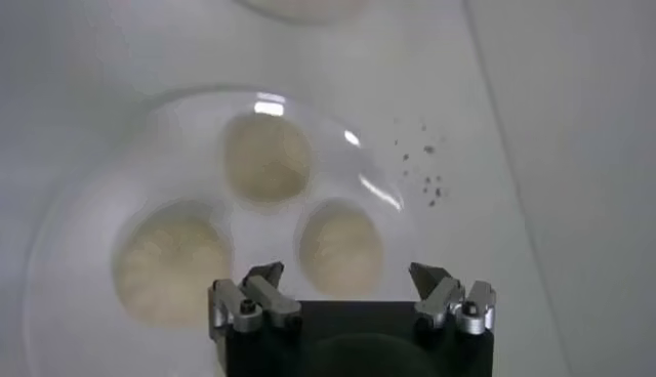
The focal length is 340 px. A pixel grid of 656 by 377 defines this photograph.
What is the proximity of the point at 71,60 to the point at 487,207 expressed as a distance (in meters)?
0.441

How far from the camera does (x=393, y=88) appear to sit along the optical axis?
0.389 m

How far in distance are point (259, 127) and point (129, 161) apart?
111 mm

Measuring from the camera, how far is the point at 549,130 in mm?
437

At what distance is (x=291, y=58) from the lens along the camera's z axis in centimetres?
34.8

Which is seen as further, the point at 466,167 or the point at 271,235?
the point at 466,167

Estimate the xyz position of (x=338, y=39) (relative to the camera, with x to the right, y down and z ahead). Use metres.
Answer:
(0.008, -0.168, 0.374)

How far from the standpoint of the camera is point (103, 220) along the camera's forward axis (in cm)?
25.1

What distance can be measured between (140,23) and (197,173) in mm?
148

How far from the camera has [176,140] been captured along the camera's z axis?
28.1 cm

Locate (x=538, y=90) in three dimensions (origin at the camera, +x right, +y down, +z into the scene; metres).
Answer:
(0.278, -0.133, 0.447)

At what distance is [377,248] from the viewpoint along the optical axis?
0.341 meters

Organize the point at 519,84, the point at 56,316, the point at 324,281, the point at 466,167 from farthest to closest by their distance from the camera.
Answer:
the point at 519,84 > the point at 466,167 > the point at 324,281 > the point at 56,316

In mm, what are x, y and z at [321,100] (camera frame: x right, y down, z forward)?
(-11, -92, 349)

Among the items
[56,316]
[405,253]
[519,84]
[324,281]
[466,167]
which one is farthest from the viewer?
[519,84]

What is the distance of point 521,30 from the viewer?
0.467 meters

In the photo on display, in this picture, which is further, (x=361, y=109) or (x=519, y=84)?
(x=519, y=84)

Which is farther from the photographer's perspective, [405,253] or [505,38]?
[505,38]

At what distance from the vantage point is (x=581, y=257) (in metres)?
0.409

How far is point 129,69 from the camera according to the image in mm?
288

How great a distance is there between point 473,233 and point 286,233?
22.1 centimetres

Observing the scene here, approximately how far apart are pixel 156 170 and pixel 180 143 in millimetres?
30

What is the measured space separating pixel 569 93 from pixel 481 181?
15.7cm
